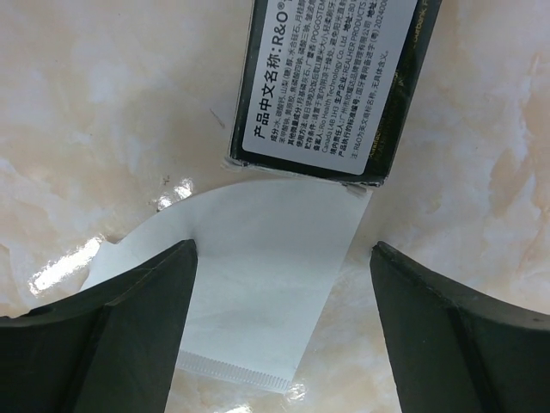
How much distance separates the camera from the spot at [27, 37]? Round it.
About 12 cm.
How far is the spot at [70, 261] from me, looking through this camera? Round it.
About 15 cm.
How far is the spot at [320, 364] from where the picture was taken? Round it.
About 17 cm.
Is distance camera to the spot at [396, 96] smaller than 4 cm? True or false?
False.
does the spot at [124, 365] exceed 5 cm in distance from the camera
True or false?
True.
